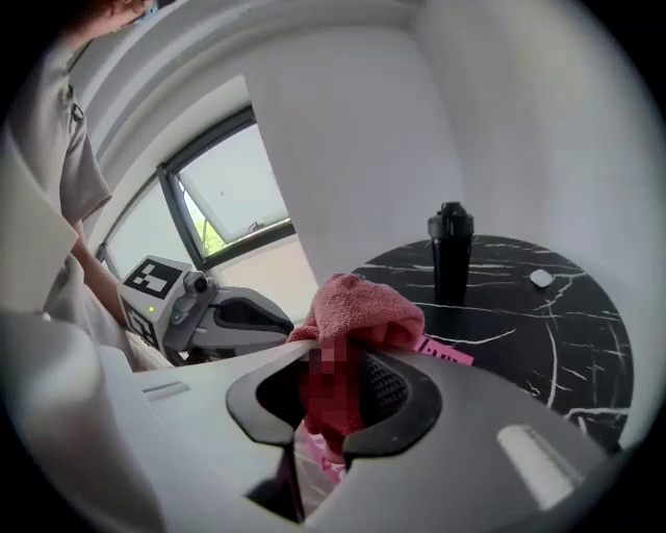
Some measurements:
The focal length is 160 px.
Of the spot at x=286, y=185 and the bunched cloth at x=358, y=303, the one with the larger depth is the spot at x=286, y=185.
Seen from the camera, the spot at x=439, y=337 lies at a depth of 24.9 centimeters.
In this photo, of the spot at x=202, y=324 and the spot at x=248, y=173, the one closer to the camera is the spot at x=202, y=324.
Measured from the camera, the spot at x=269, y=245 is 116.1 centimeters away.
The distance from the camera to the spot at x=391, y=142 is 65.9 centimeters.
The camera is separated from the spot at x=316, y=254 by 85.6 centimeters.
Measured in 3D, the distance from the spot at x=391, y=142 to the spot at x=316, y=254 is 71.5 centimeters.
